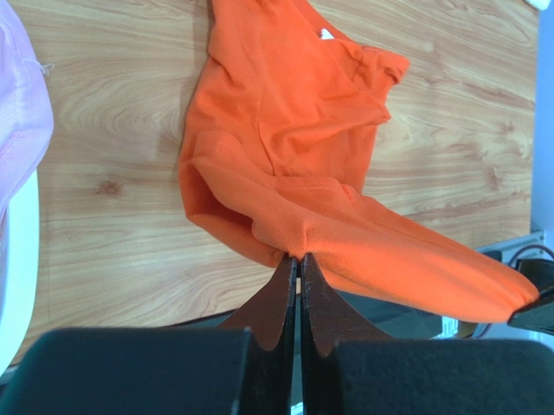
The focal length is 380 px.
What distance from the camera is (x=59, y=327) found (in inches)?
10.84

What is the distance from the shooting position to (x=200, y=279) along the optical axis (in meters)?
0.330

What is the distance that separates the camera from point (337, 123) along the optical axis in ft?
1.253

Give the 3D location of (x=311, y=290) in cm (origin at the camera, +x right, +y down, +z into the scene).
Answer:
(0.9, 2.2, 9.9)

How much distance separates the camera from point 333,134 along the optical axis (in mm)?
384

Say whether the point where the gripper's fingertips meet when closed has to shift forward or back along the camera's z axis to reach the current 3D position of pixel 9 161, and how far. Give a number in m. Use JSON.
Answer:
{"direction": "forward", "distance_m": 0.023}

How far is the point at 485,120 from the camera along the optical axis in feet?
1.919

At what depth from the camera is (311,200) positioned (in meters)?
0.297

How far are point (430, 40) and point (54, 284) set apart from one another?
0.507m

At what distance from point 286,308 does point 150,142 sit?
0.811ft

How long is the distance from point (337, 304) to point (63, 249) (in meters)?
0.245

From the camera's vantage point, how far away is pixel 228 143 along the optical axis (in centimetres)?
29.0

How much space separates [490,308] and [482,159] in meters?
0.422

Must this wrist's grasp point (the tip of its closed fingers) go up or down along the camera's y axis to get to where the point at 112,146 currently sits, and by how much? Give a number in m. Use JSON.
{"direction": "up", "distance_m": 0.065}

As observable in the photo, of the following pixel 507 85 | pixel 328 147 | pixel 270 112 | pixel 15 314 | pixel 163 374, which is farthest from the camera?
pixel 507 85

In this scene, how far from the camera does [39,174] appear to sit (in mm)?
261

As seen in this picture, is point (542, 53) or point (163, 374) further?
point (542, 53)

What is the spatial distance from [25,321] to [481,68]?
64.8 centimetres

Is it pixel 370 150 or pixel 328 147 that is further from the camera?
pixel 370 150

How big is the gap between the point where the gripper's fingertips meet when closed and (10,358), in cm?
14.8

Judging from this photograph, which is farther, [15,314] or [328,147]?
[328,147]

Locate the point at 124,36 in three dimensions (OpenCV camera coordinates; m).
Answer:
(-0.112, -0.127, 0.285)

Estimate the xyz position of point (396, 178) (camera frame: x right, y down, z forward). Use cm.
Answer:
(15.2, -3.7, 46.9)

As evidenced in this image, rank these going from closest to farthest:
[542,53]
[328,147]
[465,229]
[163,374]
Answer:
1. [163,374]
2. [328,147]
3. [465,229]
4. [542,53]

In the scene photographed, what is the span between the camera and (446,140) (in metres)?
0.527

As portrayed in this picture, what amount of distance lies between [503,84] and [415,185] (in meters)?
0.295

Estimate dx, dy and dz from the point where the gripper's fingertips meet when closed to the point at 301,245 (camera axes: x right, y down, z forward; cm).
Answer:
(0.2, -0.4, 1.2)
